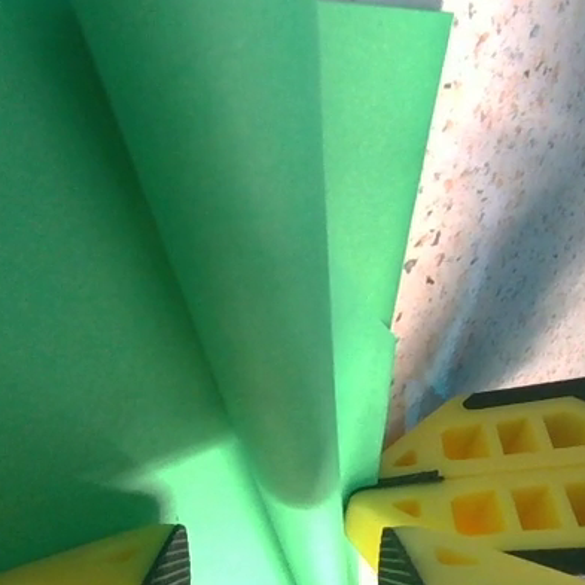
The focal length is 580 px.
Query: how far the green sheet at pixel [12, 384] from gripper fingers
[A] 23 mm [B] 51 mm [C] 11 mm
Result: B
